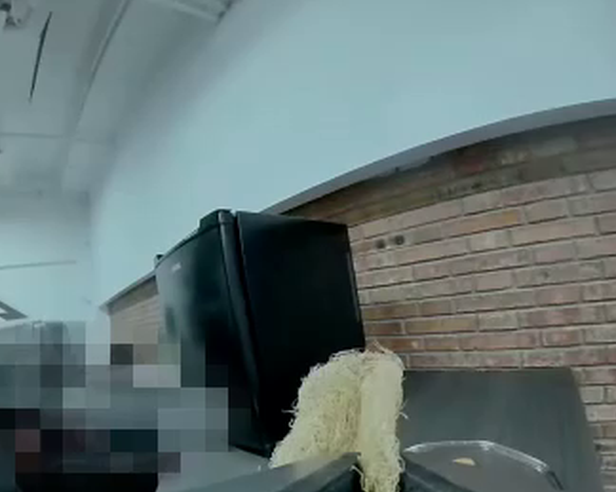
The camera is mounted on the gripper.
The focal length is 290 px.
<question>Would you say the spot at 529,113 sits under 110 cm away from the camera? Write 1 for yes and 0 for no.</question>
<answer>1</answer>
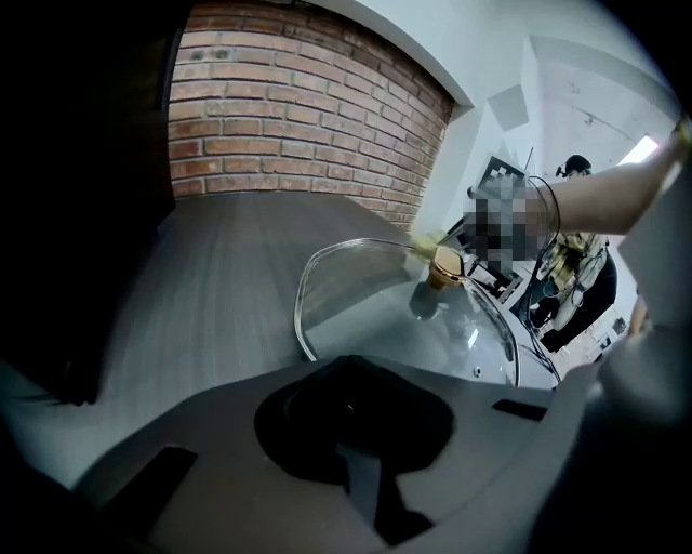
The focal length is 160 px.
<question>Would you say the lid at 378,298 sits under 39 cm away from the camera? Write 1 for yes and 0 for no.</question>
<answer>1</answer>
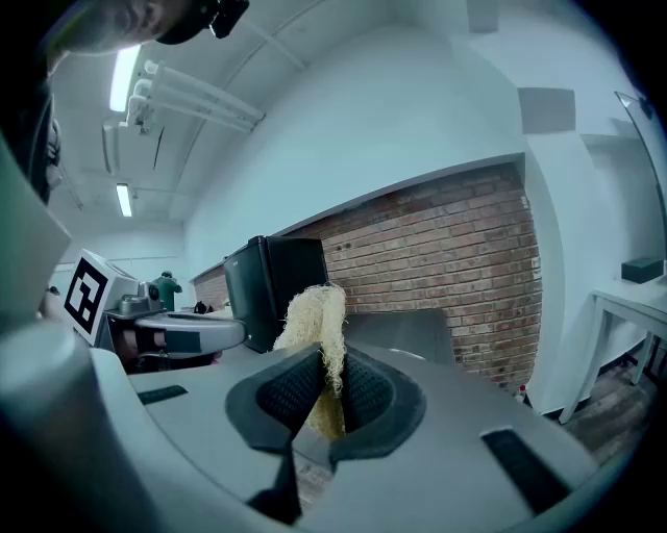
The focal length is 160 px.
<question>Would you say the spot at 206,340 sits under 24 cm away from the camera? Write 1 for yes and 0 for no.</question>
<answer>1</answer>
